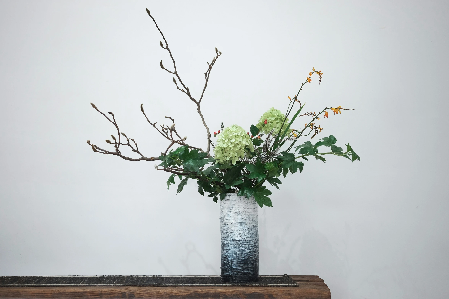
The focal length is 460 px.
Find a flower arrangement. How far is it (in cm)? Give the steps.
Location: (235, 146)
Opposite edges: (87, 141), (352, 148)
Apparent size = sqrt((352 - 87)^2 + (148 - 141)^2) = 265 px
Actual size ≈ 81.7 cm
Depth = focal length * actual size / apparent size = 460 * 81.7 / 265 = 141.8 cm
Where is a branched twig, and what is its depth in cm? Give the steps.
Location: (184, 87)
Opposite edges: (147, 10), (208, 155)
Apparent size = sqrt((208 - 147)^2 + (155 - 10)^2) = 157 px
Actual size ≈ 52.9 cm
Depth = focal length * actual size / apparent size = 460 * 52.9 / 157 = 155.0 cm
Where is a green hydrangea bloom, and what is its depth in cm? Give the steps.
Location: (232, 145)
Opposite edges: (218, 161), (244, 130)
Apparent size = sqrt((244 - 218)^2 + (161 - 130)^2) = 40 px
Actual size ≈ 11.9 cm
Depth = focal length * actual size / apparent size = 460 * 11.9 / 40 = 136.8 cm
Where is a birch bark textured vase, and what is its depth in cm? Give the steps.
Location: (239, 239)
Opposite edges: (235, 194), (241, 282)
Apparent size = sqrt((241 - 235)^2 + (282 - 194)^2) = 88 px
Actual size ≈ 27.2 cm
Depth = focal length * actual size / apparent size = 460 * 27.2 / 88 = 142.2 cm
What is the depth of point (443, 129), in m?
1.86
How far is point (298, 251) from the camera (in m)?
1.81
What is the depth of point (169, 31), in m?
1.89
